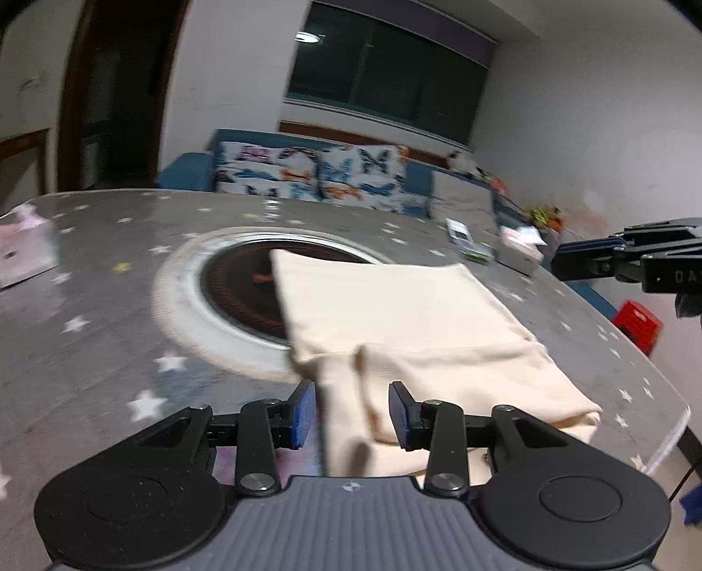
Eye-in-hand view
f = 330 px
Question: Give a pixel on the cream garment, and its distance along the optical axis in inches.
Answer: column 395, row 316, 13.0 inches

Question: Give a pixel on the grey star-patterned table, and its distance along the optical axis in inches.
Answer: column 88, row 308, 8.8 inches

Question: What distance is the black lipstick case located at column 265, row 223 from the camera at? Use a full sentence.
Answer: I can't tell, because I don't see any black lipstick case.

Question: which one closer to camera, the spot at pixel column 223, row 267 or the spot at pixel column 304, row 40? Use a full sentence.
Answer: For the spot at pixel column 223, row 267 versus the spot at pixel column 304, row 40, closer to the camera is the spot at pixel column 223, row 267.

